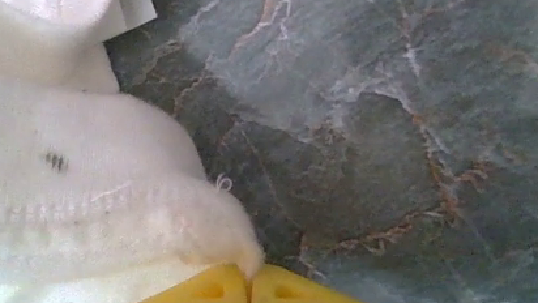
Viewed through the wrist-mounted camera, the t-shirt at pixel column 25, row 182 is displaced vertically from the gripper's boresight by 0.9 inches up.
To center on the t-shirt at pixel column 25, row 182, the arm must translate left.
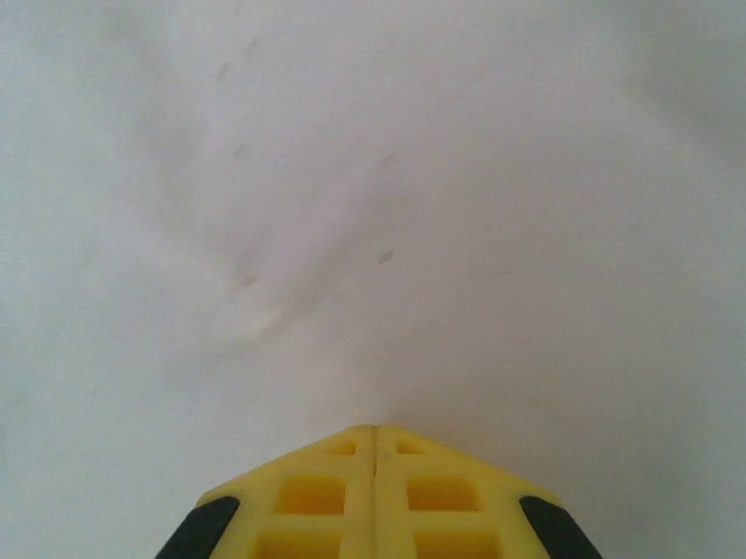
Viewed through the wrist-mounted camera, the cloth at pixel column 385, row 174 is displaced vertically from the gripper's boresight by 1.9 inches up.
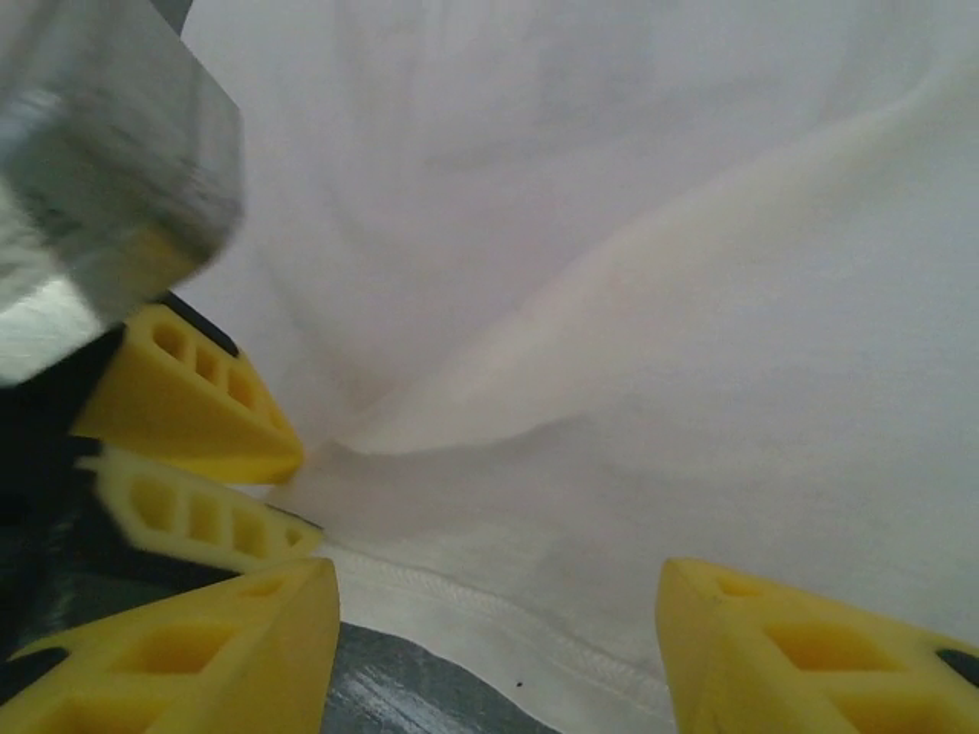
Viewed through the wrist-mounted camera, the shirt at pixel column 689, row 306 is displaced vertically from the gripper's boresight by 0.5 inches up.
